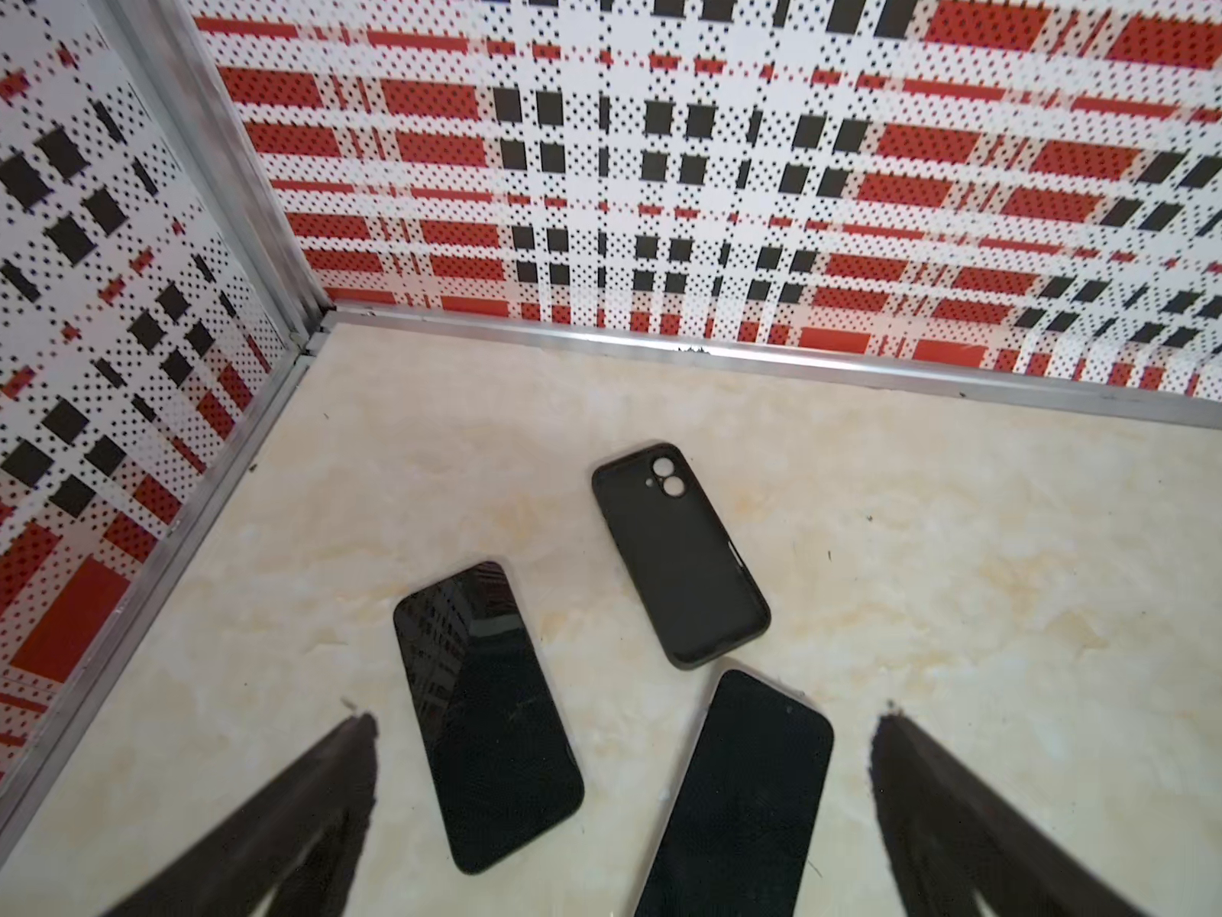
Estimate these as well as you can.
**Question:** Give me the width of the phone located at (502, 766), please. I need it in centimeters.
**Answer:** 7.3 centimeters

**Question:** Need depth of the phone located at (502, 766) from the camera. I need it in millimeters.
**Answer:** 284 millimeters

